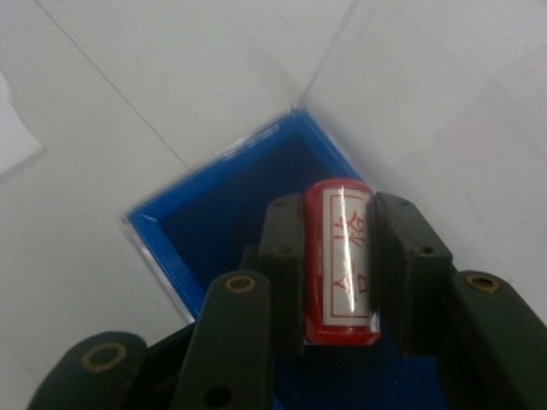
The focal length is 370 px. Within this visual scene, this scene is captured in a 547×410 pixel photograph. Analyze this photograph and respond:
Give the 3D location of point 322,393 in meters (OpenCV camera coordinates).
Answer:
(0.017, 0.065, 0.126)

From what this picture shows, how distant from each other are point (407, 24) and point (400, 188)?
0.095 meters

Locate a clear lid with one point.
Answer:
[491,128]

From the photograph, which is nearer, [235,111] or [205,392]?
[205,392]

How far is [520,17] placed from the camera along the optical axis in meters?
0.198

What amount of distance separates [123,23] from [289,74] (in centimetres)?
8.6

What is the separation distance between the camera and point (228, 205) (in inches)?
5.73

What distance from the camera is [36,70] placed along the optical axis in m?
0.180

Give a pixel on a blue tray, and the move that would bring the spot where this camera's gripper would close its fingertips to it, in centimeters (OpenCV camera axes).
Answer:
(200,224), offset (-4.6, 0.1, 3.2)

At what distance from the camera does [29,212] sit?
160 mm

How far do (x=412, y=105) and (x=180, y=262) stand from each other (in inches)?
5.14

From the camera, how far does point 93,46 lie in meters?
0.185

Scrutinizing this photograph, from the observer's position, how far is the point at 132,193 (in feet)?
0.534

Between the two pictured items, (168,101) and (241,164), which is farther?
(168,101)

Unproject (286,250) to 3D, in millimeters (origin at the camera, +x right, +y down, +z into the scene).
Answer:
(3, 9, 78)

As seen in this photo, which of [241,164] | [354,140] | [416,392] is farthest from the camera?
[354,140]

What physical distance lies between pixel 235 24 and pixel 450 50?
114 millimetres

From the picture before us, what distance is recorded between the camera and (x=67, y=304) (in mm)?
149

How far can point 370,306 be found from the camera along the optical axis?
0.272 feet

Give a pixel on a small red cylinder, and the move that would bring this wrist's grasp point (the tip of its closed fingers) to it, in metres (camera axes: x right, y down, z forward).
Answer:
[337,260], offset (-0.004, 0.007, -0.025)
